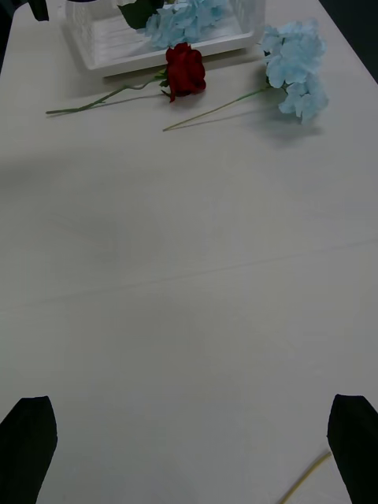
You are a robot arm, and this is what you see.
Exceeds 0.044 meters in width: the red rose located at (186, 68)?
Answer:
Yes.
